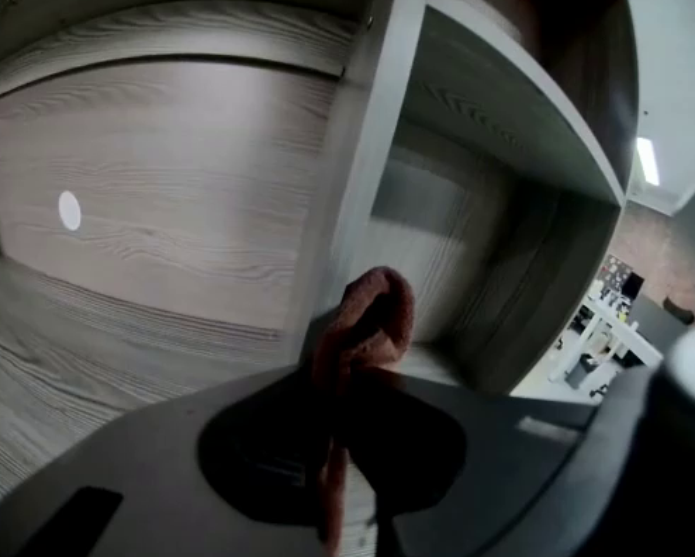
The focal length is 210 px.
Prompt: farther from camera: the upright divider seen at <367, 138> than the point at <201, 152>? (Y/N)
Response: N

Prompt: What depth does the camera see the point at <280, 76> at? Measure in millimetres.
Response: I'd say 124 mm.

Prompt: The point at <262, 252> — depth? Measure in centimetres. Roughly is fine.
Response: Around 20 cm.

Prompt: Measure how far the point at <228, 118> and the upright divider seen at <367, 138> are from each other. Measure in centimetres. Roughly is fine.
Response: I'd say 16 cm.

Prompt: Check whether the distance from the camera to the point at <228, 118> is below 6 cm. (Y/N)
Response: N

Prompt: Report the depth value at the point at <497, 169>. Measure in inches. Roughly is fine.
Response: 8 in, roughly.

